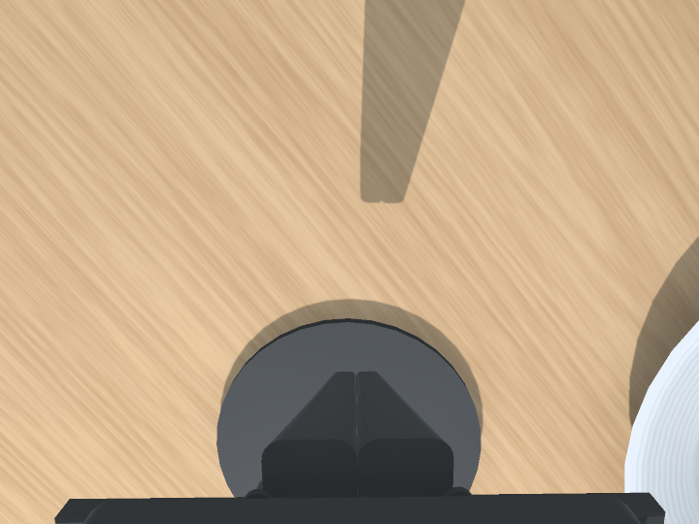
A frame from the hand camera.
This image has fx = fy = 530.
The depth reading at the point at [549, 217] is 176 millimetres.
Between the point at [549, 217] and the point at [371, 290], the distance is 64 millimetres.
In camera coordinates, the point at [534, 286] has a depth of 182 millimetres.
